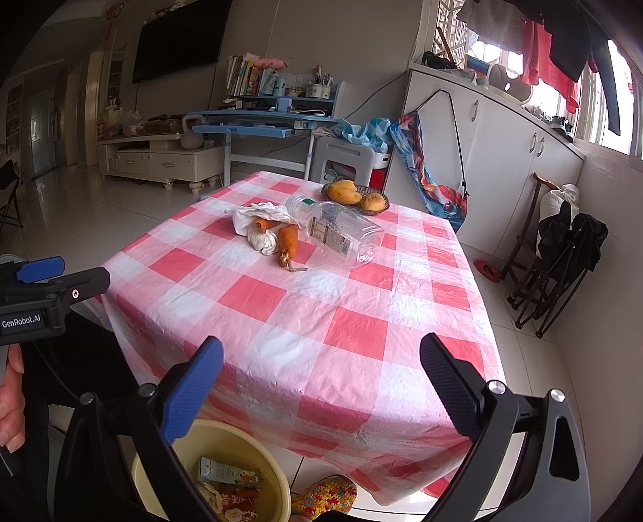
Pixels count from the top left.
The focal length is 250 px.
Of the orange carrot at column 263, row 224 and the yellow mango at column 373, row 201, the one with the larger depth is the yellow mango.
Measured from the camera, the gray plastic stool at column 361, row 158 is 113.4 centimetres away.
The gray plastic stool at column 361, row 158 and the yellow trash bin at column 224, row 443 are 123.2 centimetres apart.
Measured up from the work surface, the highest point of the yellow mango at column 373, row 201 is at 3.1 centimetres.
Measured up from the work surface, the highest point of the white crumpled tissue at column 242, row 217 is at 4.6 centimetres.
